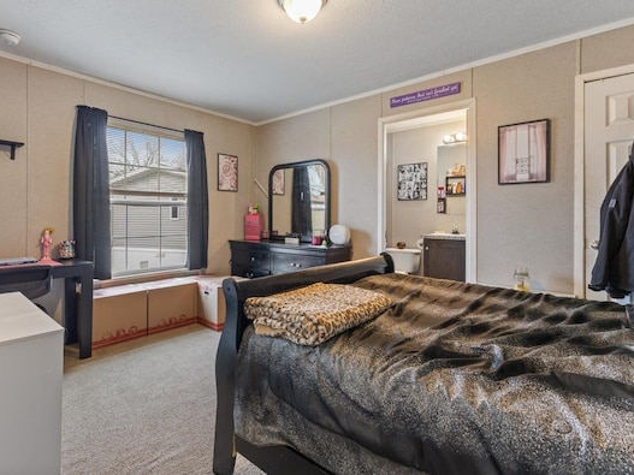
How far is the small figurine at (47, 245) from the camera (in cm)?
310.7
